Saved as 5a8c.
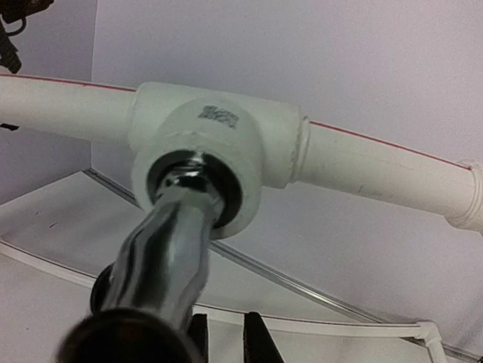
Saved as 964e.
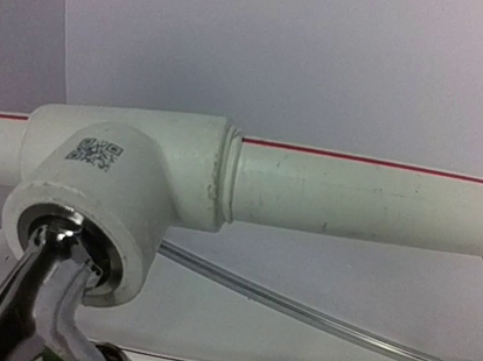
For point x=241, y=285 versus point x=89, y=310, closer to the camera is point x=89, y=310.
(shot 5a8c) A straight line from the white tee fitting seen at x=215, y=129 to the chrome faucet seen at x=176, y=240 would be 34mm long.
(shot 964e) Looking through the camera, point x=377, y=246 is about 508mm away.
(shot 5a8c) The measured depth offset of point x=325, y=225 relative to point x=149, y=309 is 479mm.
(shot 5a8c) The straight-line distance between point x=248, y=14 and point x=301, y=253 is 441mm.
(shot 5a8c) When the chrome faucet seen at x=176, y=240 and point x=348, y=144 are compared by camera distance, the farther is point x=348, y=144.
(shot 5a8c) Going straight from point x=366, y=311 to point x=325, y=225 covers 203mm.
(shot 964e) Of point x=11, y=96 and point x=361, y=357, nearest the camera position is point x=361, y=357.
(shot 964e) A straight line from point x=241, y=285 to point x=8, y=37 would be 588mm long.
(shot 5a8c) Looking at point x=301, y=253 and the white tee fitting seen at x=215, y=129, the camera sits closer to the white tee fitting seen at x=215, y=129.
